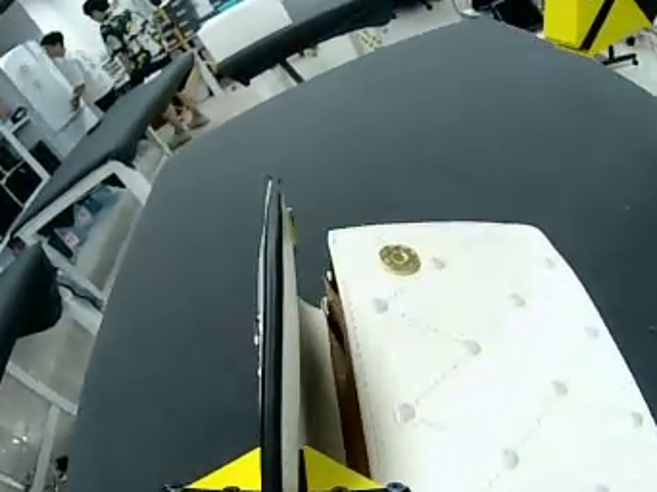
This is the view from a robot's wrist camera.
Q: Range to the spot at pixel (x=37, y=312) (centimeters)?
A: around 87.6 cm
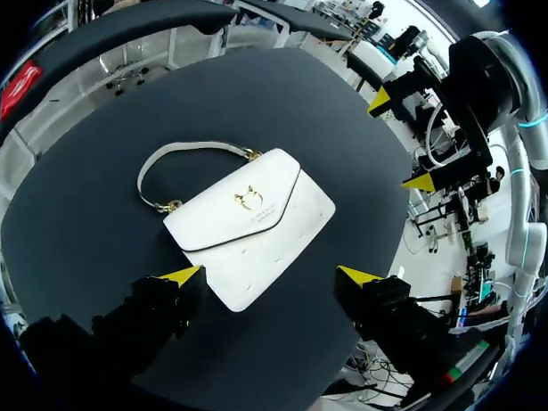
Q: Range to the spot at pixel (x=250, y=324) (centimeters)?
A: around 22.4 cm
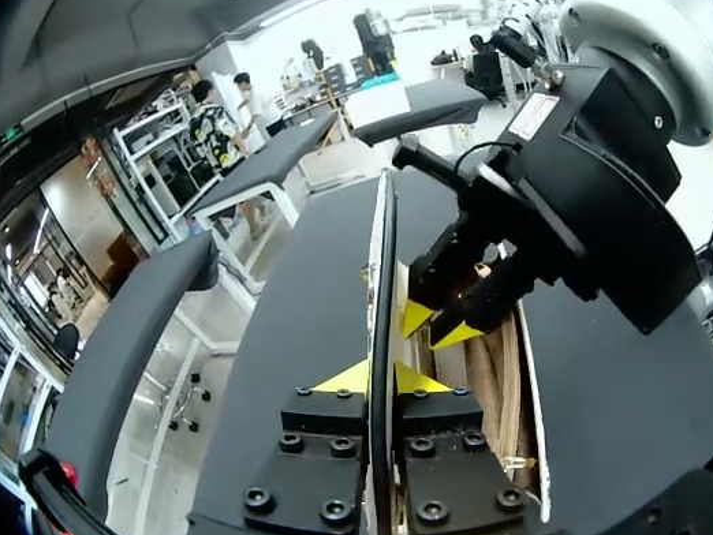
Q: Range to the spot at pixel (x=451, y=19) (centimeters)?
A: around 147.6 cm
